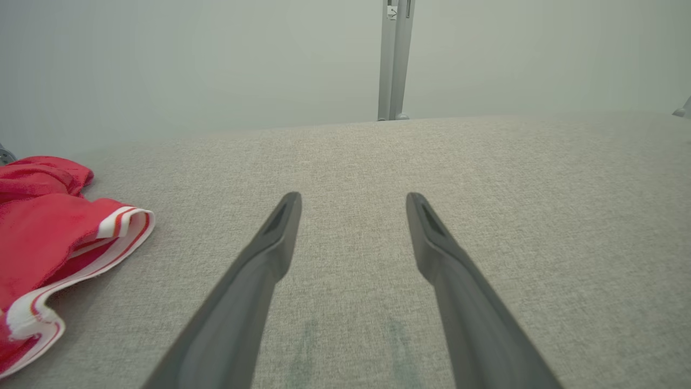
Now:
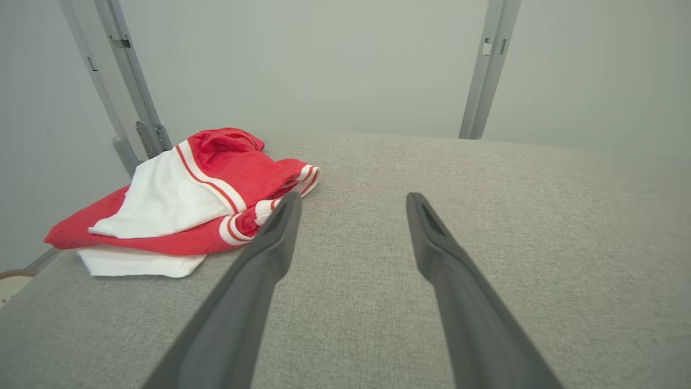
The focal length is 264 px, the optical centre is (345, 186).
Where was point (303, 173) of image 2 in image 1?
[105, 227]
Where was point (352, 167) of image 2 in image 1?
[217, 188]
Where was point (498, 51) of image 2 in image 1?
[404, 13]
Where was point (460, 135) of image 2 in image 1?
[378, 112]
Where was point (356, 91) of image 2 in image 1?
[252, 74]
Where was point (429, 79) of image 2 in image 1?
[335, 52]
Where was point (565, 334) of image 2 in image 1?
out of view
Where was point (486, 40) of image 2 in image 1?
[389, 2]
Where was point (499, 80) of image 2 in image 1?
[410, 46]
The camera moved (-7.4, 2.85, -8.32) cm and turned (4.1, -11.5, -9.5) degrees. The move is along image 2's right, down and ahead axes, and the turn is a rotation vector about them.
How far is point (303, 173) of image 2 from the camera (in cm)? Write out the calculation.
In image 1: (105, 227)
Lens distortion: too large to triangulate
Depth ≈ 26.5 cm
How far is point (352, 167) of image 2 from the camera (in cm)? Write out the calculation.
In image 1: (217, 188)
Lens distortion: small
With the camera's turn undone = (217, 188) rotated by (-4.1, 11.5, 9.5) degrees = (277, 191)
Parallax in x = 277 − 352 = -75 px
Pixels from centre = 277 − 345 = -68 px
Depth = (focal length × move right − pixels from centre × move ahead) / parallax = (264 × (-7.4) − (-68) × (-8.32)) / (-75) = (-1953.6 − 565.76) / (-75) = -2519.36 / (-75) = 33.6 cm
